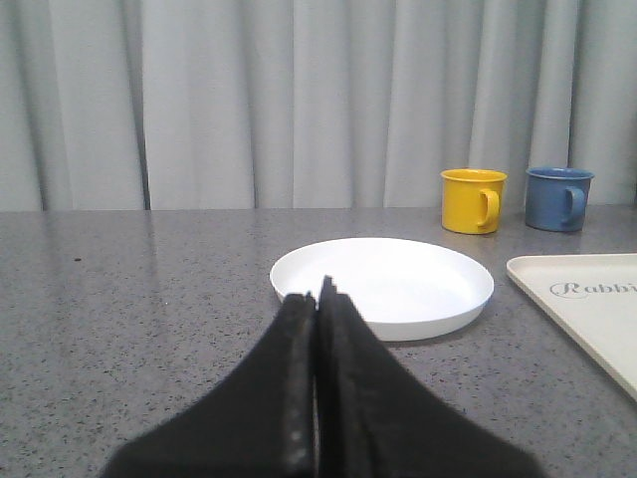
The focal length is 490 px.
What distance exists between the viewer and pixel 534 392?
11.27 inches

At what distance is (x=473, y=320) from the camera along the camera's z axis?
36.2 cm

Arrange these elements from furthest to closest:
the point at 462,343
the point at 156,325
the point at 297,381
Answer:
the point at 156,325 → the point at 462,343 → the point at 297,381

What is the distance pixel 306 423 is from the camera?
0.208ft

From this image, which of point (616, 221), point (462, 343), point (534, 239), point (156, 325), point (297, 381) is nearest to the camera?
point (297, 381)

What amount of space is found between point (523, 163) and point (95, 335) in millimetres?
613

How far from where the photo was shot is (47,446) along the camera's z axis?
0.247 meters

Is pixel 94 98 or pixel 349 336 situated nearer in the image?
pixel 349 336

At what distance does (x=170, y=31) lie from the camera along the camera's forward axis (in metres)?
0.642

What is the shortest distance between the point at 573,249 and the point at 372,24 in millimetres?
378

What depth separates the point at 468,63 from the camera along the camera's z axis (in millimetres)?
684

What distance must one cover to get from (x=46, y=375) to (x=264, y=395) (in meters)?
0.298

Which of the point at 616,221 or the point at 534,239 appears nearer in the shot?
the point at 534,239

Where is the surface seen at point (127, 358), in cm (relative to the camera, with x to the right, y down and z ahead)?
(-12.8, 9.4, 32.7)

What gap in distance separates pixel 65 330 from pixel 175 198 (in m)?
0.361

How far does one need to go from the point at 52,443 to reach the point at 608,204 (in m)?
0.740

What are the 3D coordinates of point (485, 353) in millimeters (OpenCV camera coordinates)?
(111, 91, 330)

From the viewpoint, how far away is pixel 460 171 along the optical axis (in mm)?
627

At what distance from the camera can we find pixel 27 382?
0.301 meters

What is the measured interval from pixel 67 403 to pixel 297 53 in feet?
1.663

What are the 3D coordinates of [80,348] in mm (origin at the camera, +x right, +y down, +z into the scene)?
(-166, 91, 341)

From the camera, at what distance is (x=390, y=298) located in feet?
1.367
